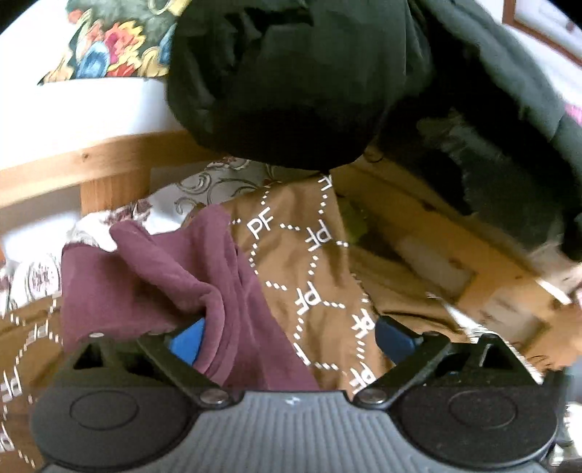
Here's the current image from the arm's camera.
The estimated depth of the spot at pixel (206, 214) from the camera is 27.6cm.
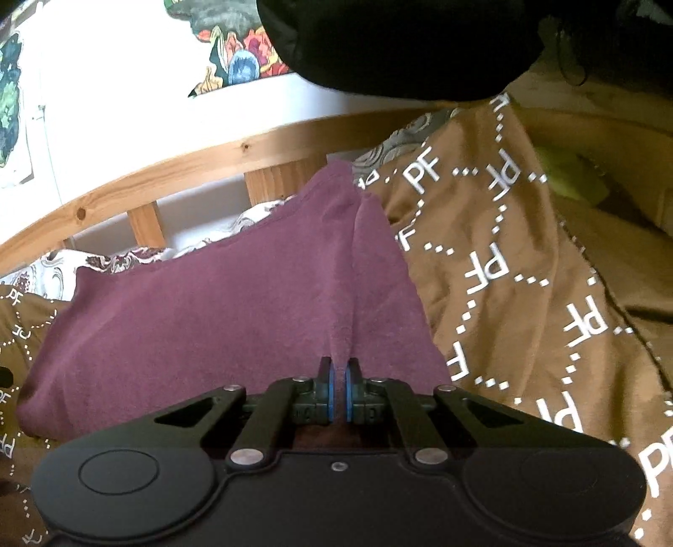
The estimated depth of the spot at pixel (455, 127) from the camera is 23.1cm.
